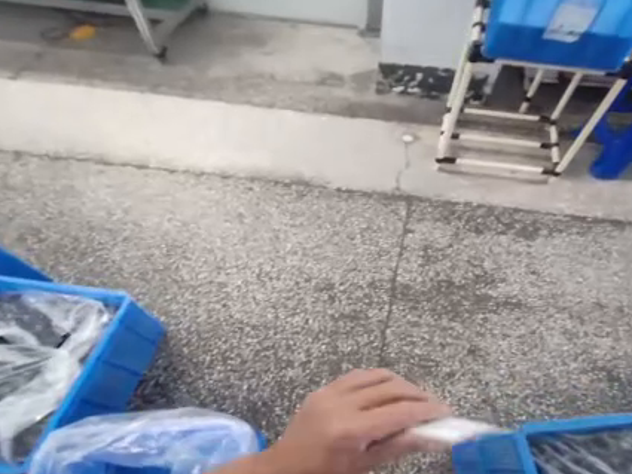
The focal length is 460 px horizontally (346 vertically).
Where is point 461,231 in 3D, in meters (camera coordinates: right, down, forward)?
(0.542, -0.025, 1.659)

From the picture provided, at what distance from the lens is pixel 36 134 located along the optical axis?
2.12 meters

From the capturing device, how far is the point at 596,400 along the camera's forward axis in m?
1.25

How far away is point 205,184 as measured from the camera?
188.8 cm

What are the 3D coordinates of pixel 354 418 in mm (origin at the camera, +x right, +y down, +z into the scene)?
(25, 157, 283)

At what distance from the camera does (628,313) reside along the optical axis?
1457mm

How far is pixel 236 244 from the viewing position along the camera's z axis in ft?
5.54

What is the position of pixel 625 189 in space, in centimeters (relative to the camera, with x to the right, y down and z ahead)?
(131.5, -26.6, 184.2)

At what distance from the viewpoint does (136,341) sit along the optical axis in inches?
51.93

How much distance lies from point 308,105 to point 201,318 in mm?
1451

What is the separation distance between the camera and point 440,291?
1491 millimetres

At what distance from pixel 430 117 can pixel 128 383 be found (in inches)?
74.76

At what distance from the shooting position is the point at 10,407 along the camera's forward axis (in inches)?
43.30

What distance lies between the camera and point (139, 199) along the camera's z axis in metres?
1.86
